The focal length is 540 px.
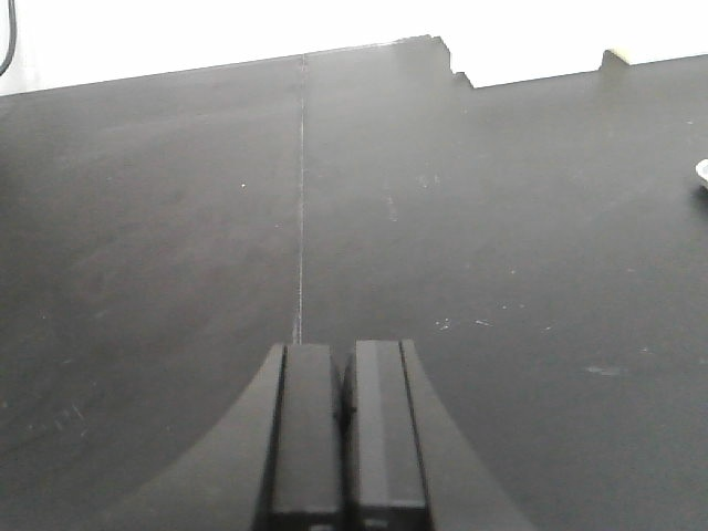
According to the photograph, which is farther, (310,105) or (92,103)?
(92,103)

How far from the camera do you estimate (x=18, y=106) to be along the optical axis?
2.292ft

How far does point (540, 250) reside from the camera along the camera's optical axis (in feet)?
1.123

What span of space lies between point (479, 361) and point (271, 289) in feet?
0.447

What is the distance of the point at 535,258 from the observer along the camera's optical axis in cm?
33.7

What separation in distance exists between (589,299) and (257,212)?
24.1 cm

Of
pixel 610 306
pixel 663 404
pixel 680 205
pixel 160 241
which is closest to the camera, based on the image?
pixel 663 404

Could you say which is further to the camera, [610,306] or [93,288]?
[93,288]

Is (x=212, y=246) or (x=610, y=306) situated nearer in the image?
(x=610, y=306)

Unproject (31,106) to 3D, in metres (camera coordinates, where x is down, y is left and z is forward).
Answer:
(-0.171, 0.397, 0.695)

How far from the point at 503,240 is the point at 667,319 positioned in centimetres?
10.3

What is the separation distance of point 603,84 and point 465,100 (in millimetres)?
131

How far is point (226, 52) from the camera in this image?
743mm

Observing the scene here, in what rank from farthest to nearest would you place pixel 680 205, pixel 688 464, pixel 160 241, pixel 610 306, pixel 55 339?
pixel 160 241
pixel 680 205
pixel 55 339
pixel 610 306
pixel 688 464

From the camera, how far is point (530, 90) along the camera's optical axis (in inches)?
21.42

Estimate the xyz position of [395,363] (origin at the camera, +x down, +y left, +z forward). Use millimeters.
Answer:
(23, -10, 103)

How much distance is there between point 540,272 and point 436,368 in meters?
0.097

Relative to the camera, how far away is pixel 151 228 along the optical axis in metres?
0.422

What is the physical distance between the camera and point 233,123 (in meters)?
0.576

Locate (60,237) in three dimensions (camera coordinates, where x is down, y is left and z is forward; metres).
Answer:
(-0.003, 0.223, 0.430)

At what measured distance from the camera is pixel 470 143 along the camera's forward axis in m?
0.470

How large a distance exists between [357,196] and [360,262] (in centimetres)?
8.3

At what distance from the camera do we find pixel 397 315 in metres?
0.312
